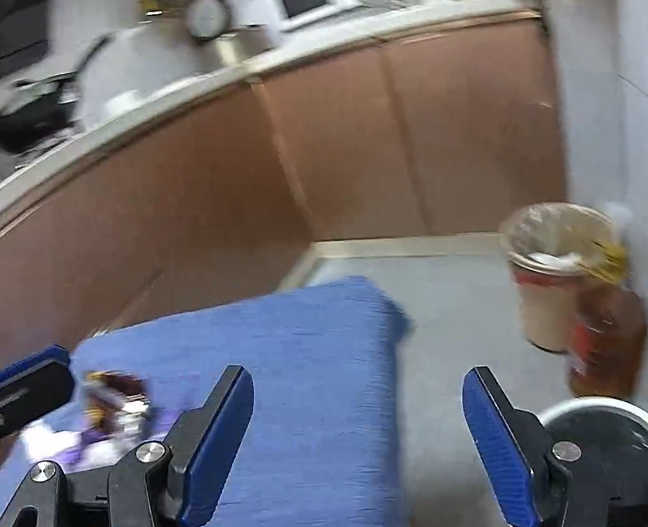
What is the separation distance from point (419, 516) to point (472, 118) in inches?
38.98

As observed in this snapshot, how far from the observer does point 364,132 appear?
1.164 metres

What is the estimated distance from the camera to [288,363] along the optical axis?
44.1 cm

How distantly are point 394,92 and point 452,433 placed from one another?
905mm

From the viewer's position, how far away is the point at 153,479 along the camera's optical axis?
0.231ft

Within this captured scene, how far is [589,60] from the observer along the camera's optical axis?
24.42 inches

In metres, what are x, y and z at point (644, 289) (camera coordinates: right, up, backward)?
(0.640, -0.048, -0.603)

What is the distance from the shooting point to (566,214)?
32.66 inches

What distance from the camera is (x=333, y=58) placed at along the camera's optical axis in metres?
1.059

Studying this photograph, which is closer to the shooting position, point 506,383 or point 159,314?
point 506,383

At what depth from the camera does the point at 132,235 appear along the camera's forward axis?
0.861 meters

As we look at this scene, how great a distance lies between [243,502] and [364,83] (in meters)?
1.078

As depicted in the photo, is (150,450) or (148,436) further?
(148,436)

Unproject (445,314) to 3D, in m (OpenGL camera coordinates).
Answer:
(0.343, -0.144, -1.077)

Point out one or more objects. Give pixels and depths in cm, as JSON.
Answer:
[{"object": "small black-lined bin", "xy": [609, 430], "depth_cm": 42.9}]

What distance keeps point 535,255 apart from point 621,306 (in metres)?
0.267

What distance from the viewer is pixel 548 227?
85.3 cm

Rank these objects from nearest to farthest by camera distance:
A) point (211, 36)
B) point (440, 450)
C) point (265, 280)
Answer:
point (440, 450) → point (265, 280) → point (211, 36)
